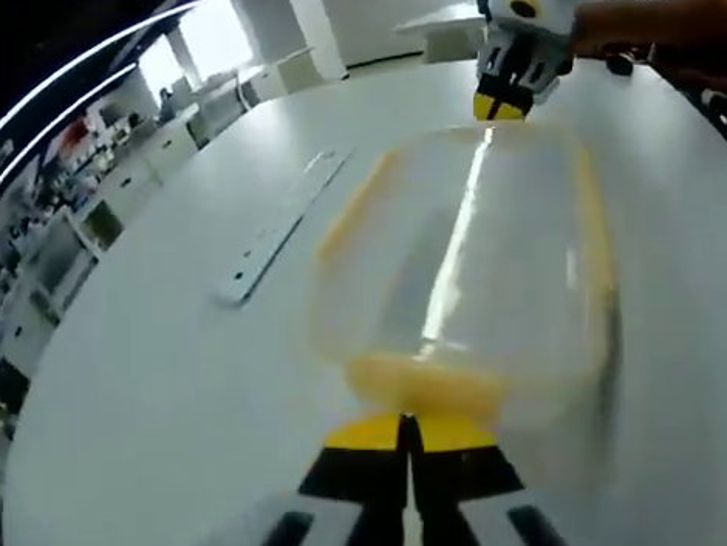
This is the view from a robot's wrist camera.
In terms of distance to the camera, between the spot at 282,11 and the spot at 341,16 the larger belongs to the spot at 341,16.
Between the spot at 200,330 and the spot at 656,305, the object deeper in the scene is the spot at 200,330.
The direct distance between the spot at 325,316 and the spot at 280,133 works out to 52.1 centimeters.
Out of the spot at 325,316 and the spot at 280,133, closest to the camera is the spot at 325,316.
The camera is separated from the spot at 204,51 by 421.4 centimeters.
The straight-line distance between the spot at 282,11 and the spot at 204,51 is 210.0 centimeters.
The spot at 341,16 and the spot at 200,330 are 535.6 centimeters apart.
